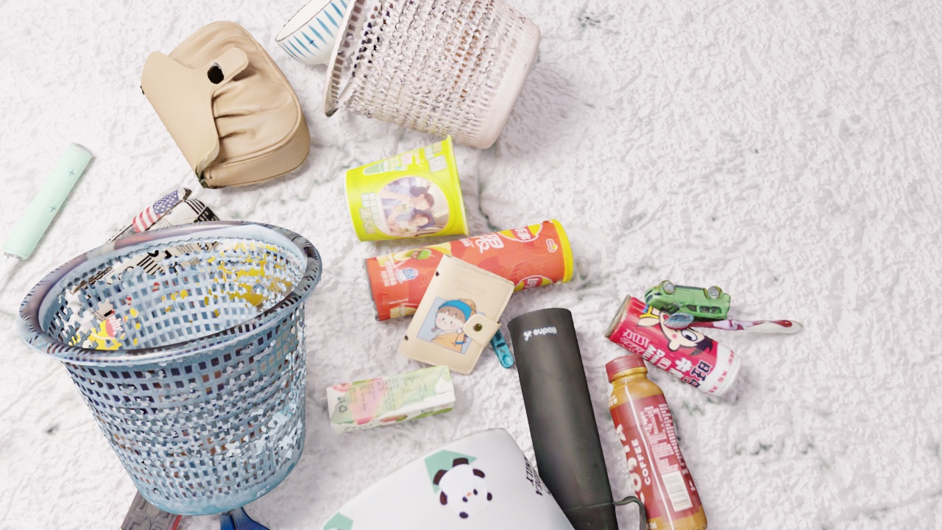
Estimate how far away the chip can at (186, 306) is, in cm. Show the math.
Edges: (66, 313), (301, 267)
Actual size parallel to the image plane ≈ 24.4 cm
Apparent size = √((301 − 66)² + (313 − 267)²) = 239 px
Focal length ≈ 680 px
Distance = focal length × actual size / apparent size = 680 × 24.4 / 239 = 69.4 cm
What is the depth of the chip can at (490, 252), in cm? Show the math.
Edges: (370, 290), (571, 248)
Actual size parallel to the image plane ≈ 22.0 cm
Apparent size = √((571 − 370)² + (290 − 248)²) = 205 px
Distance = focal length × actual size / apparent size = 680 × 22.0 / 205 = 73.0 cm
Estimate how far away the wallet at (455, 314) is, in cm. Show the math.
Edges: (482, 268), (435, 365)
Actual size parallel to the image plane ≈ 11.0 cm
Apparent size = √((482 − 435)² + (365 − 268)²) = 108 px
Distance = focal length × actual size / apparent size = 680 × 11.0 / 108 = 69.3 cm
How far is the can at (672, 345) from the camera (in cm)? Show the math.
Edges: (615, 314), (735, 381)
Actual size parallel to the image plane ≈ 14.4 cm
Apparent size = √((735 − 615)² + (381 − 314)²) = 137 px
Distance = focal length × actual size / apparent size = 680 × 14.4 / 137 = 71.5 cm
